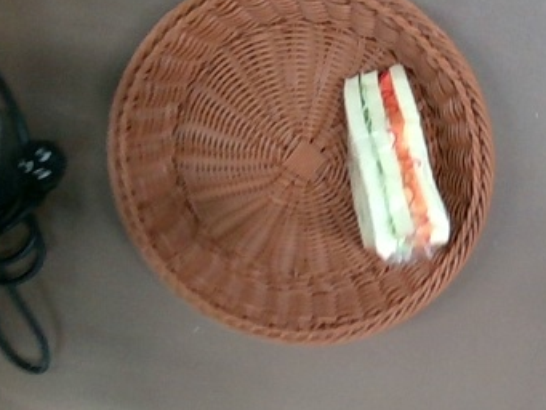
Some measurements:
From the camera, the spot at (103, 321) is more distant than the spot at (340, 58) by 12cm.
As the crow flies, the spot at (176, 253) to the spot at (279, 106) is 15cm.
The spot at (104, 255) sits 58cm from the camera.
distance from the spot at (340, 58) to the spot at (104, 255) is roughly 28cm
